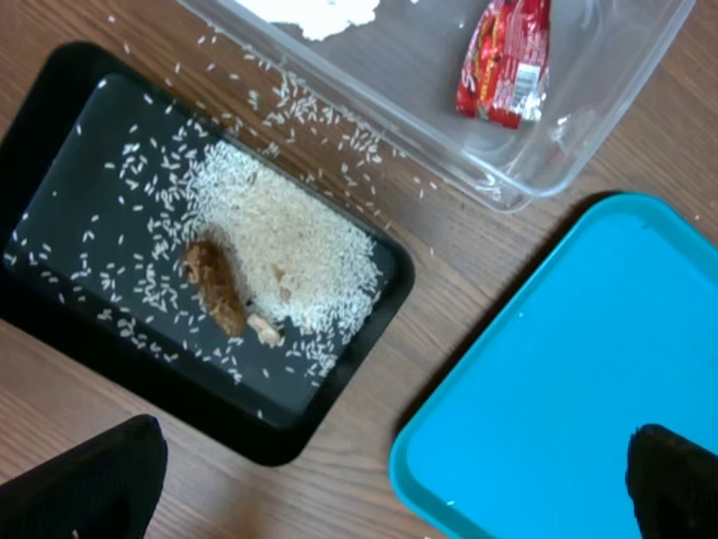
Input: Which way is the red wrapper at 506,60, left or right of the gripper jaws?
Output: right
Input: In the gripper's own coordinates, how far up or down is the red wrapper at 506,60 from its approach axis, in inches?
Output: 2.2 up
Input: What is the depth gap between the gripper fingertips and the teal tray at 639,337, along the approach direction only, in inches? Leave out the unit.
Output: 10.0
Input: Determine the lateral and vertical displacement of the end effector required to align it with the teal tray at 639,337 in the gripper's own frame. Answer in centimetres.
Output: 19.0 to the right and 14.5 down
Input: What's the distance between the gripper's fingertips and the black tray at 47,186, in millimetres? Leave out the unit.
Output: 362
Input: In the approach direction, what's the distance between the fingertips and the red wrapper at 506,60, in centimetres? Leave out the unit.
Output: 27.9
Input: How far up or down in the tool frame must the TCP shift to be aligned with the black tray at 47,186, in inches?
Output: 0.9 down
